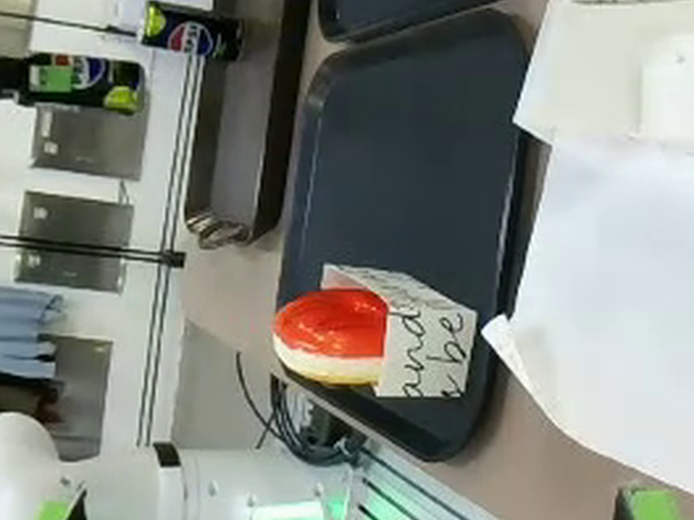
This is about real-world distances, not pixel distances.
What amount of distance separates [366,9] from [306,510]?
0.605 meters

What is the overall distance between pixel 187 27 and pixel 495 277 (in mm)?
593

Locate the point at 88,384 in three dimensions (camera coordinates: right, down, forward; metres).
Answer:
(-1.031, 0.500, 3.683)

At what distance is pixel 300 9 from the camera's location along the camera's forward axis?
861 millimetres

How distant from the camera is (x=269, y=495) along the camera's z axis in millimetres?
1137

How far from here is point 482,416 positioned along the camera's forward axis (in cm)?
52.2

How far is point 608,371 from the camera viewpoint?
0.390 meters

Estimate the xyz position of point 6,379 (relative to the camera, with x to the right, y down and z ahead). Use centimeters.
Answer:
(-133.4, 47.2, 355.5)

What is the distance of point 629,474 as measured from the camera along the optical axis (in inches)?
16.16

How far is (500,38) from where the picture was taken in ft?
1.784

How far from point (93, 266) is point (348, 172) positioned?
3.088 metres

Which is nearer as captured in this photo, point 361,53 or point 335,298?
point 335,298

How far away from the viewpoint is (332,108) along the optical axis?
2.537 ft

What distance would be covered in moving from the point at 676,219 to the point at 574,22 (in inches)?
3.81

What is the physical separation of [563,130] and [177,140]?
3.431 meters

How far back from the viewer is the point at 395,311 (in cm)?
53.6

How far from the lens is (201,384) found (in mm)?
3639

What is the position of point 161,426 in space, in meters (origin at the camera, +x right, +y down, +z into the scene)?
(-0.759, 0.687, 3.821)

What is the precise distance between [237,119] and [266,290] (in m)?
0.240
